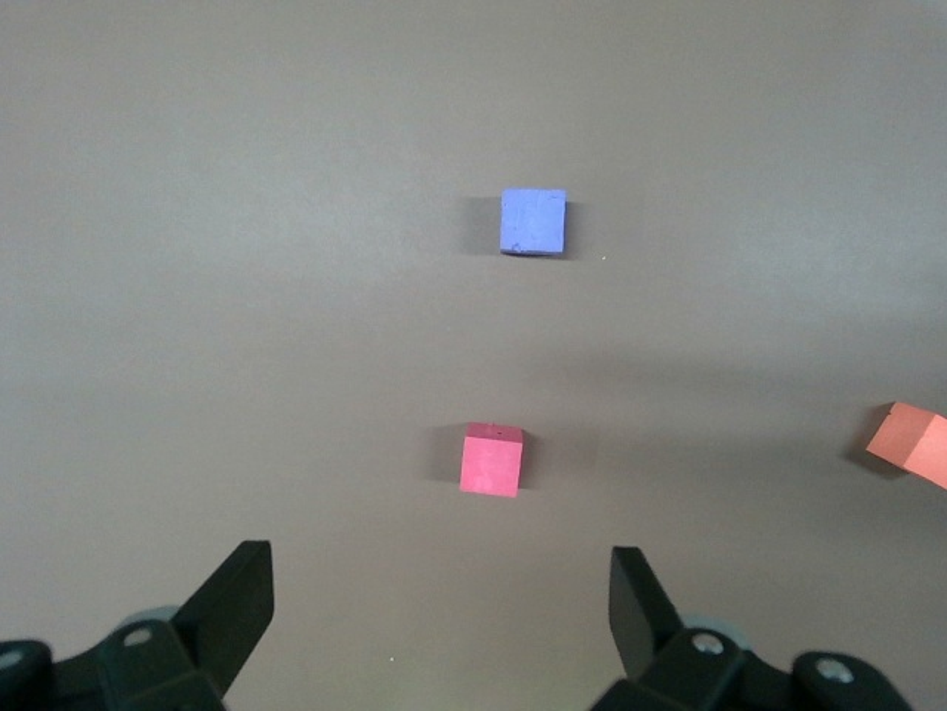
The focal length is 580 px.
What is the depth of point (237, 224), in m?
0.623
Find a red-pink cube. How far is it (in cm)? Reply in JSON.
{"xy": [491, 461], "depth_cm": 59.3}
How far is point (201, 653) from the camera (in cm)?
11.5
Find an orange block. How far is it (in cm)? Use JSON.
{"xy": [910, 442], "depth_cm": 58.1}
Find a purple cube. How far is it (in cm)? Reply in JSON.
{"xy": [533, 222], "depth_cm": 55.3}
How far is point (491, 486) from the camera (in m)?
0.597
